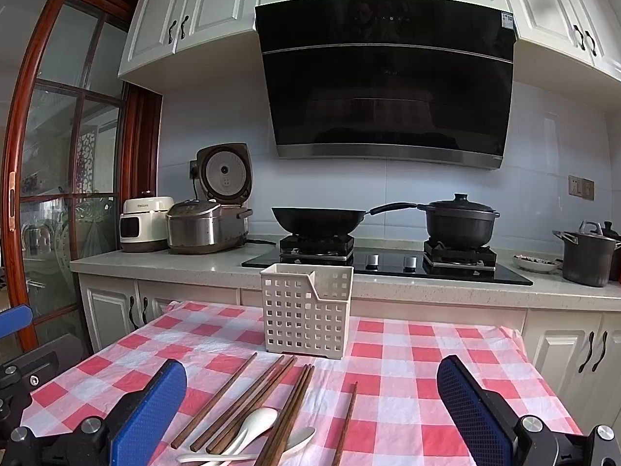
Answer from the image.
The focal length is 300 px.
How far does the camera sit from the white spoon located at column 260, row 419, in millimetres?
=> Maybe 329 millimetres.
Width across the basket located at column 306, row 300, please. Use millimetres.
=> I'd say 145 millimetres.
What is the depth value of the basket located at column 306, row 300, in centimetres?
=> 49.4 centimetres, roughly.
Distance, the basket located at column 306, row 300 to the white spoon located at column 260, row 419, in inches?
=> Somewhere around 8.5 inches.
